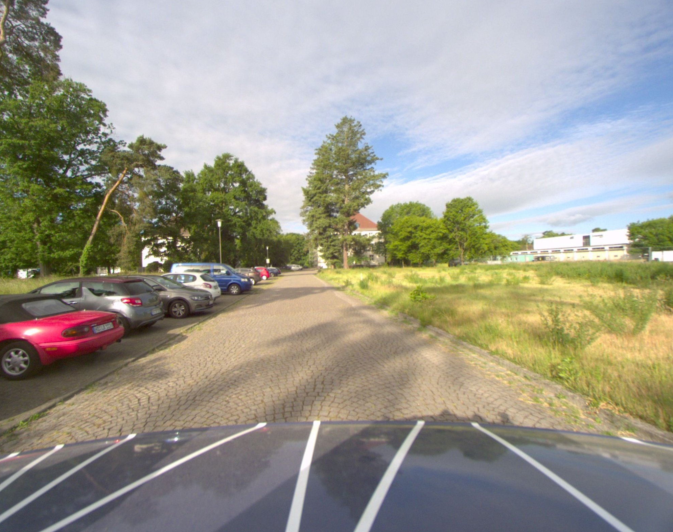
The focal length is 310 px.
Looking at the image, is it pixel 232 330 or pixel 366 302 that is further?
pixel 366 302

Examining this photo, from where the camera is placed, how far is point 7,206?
110 feet

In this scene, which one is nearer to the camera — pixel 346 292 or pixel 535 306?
pixel 535 306

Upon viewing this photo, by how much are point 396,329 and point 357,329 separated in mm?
1007

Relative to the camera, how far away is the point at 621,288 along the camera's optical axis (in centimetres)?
1436

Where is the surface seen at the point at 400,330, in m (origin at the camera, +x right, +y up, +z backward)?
(1.65, -1.68, -8.18)

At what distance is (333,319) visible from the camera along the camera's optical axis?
375 inches

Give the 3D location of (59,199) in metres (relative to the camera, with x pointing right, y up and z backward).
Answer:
(-34.54, 8.32, -36.21)

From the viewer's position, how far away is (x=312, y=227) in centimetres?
6070

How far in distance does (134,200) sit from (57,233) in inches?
386

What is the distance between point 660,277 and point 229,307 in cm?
1903

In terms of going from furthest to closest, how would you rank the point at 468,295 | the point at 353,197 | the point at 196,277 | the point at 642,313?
the point at 353,197 → the point at 468,295 → the point at 196,277 → the point at 642,313

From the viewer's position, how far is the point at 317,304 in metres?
13.1

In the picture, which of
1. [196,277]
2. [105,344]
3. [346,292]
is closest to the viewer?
[105,344]

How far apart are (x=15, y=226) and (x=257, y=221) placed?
38.9 meters

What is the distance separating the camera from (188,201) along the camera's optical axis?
53172mm

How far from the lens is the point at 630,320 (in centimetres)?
717

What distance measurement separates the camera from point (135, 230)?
39814mm

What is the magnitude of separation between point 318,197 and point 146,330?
52397 mm

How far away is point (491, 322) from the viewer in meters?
8.20

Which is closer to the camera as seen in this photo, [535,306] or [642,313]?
[642,313]

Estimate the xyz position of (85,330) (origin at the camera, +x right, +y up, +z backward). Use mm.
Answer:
(-4131, -1062, -4791)

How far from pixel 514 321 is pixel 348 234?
5208 centimetres
